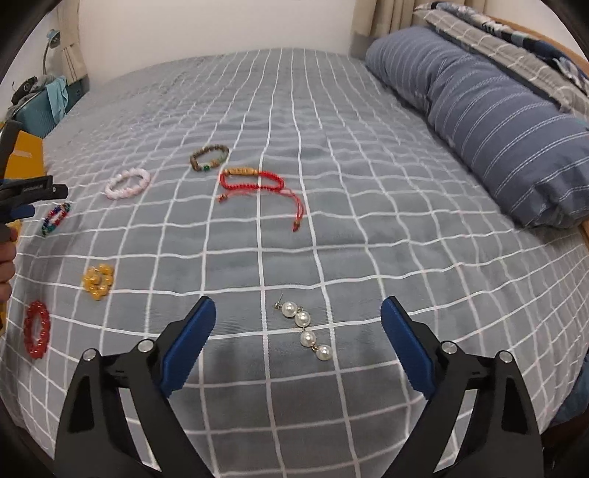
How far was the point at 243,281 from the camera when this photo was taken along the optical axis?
17.8cm

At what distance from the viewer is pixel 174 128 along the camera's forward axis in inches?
14.17

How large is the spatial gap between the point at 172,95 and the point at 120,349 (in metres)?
0.69

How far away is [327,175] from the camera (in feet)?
0.89

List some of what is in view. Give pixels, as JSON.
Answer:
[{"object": "brown wooden-bead bracelet", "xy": [209, 157]}, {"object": "pale pink bead bracelet", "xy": [128, 183]}, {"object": "red braided cord bracelet", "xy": [254, 182]}]

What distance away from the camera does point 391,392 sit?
0.13 m

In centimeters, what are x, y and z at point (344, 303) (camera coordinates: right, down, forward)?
(3.5, 5.0, 17.3)

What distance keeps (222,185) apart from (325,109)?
1.119 ft

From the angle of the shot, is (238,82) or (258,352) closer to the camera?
(258,352)

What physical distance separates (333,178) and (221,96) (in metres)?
0.44

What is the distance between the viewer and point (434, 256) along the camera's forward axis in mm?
205

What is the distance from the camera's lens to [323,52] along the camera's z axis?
29.84 inches

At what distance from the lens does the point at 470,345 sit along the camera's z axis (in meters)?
0.15

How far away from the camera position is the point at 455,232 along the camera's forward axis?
221mm

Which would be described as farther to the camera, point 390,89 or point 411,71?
point 390,89

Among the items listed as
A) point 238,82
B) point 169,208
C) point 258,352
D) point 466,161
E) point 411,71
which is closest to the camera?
point 258,352

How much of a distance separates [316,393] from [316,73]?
2.805ft

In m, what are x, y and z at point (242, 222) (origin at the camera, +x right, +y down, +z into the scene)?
(-0.056, -0.017, 0.213)
